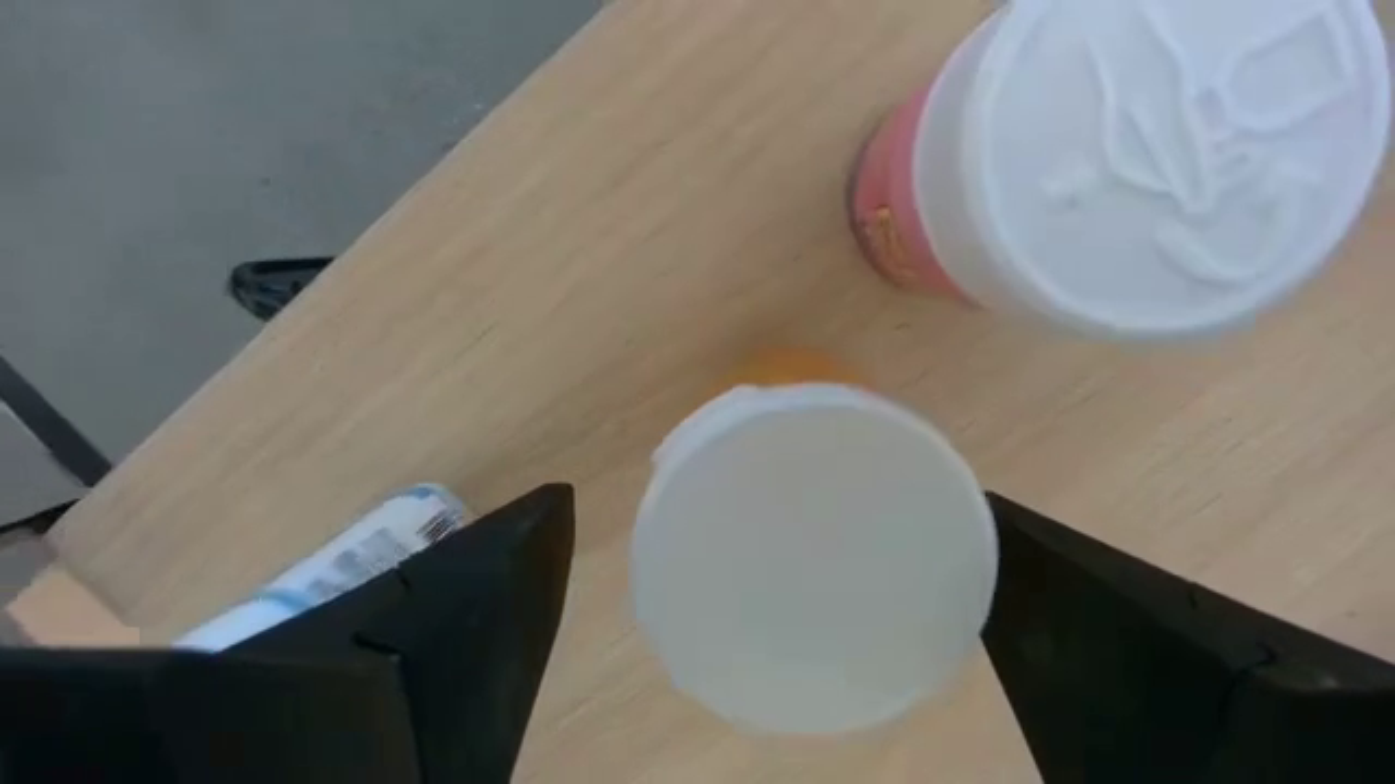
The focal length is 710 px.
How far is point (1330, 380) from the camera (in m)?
0.139
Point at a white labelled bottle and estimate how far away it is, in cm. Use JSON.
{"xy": [328, 569], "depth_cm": 11.0}
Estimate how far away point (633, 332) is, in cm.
14.3
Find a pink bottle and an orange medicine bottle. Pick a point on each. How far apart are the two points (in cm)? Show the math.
Pink bottle: at (1136, 151), depth ≈ 6.4 cm
Orange medicine bottle: at (807, 556), depth ≈ 8.3 cm
Offset in the image plane ≈ 4.9 cm
Depth offset = 8.3 - 6.4 = 1.9 cm
Total distance = √(offset in the image plane² + depth offset²) = √(4.9² + 1.9²) = 5.3 cm
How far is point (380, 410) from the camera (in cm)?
14.9
